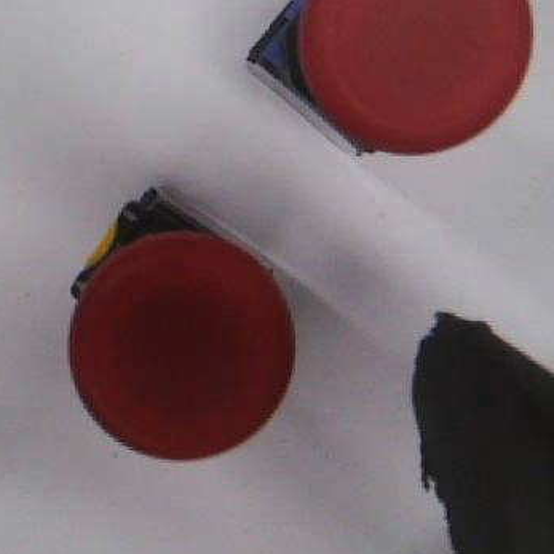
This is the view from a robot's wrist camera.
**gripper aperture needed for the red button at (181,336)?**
3.8 cm

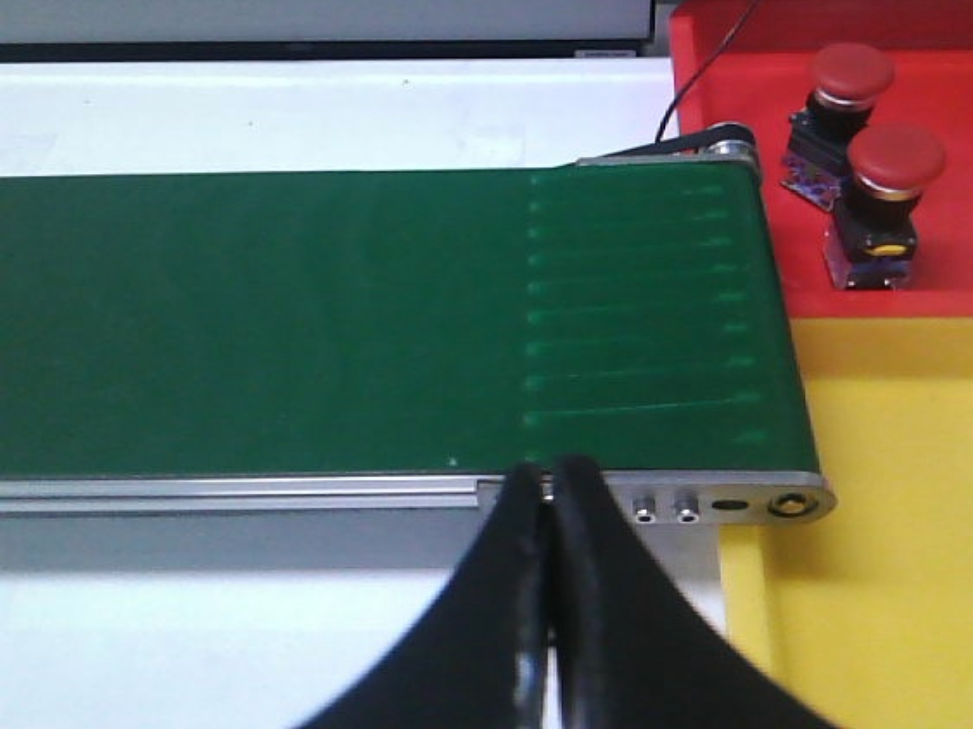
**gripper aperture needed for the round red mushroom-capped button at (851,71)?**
3.6 cm

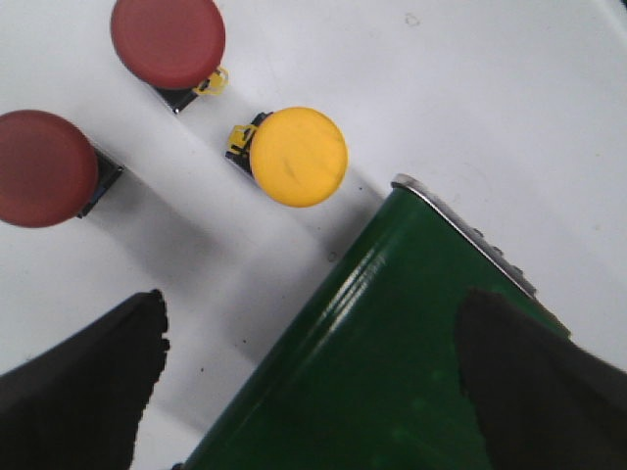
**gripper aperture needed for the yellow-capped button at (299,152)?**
3.8 cm

